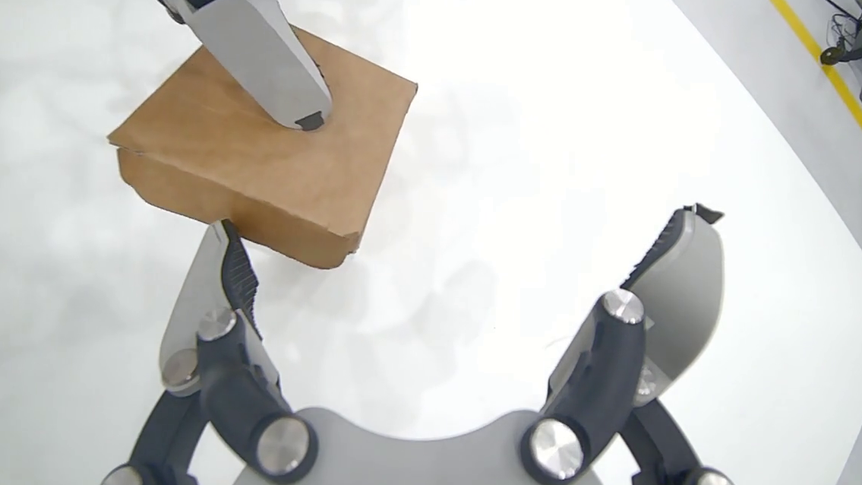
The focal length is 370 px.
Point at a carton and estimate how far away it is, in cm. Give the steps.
Pixel: (190, 128)
Opposite edges: (156, 90), (383, 177)
Size in pixels = sqrt((383 - 156)^2 + (177 - 90)^2) = 243 px
True size: about 8.0 cm
Depth = focal length * true size / size in pixels = 370 * 8.0 / 243 = 12.2 cm
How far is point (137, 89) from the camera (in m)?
0.21
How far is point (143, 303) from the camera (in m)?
0.20
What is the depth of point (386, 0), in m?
0.25
